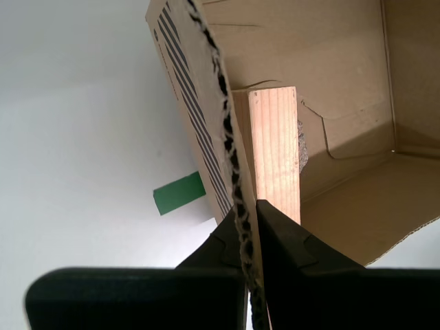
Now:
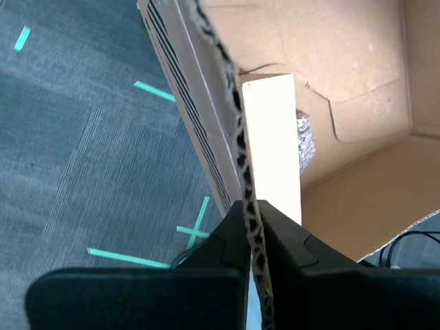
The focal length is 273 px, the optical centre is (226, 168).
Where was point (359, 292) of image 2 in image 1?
on the gripper
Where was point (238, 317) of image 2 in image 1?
on the gripper
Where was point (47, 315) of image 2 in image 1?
on the gripper
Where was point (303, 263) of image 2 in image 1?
on the gripper
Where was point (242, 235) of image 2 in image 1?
on the gripper
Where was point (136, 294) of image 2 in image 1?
on the gripper
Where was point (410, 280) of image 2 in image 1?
on the gripper
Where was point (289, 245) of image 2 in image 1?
on the gripper
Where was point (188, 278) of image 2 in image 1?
on the gripper
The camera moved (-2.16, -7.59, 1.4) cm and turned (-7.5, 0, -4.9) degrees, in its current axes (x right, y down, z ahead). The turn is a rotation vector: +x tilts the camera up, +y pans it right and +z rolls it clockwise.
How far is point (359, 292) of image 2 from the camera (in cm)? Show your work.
Same point in image 1: it moves with the camera, so can't triangulate
Estimated depth ≈ 3.8 cm
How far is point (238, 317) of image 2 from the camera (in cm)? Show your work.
Same point in image 1: it moves with the camera, so can't triangulate
Estimated depth ≈ 3.7 cm
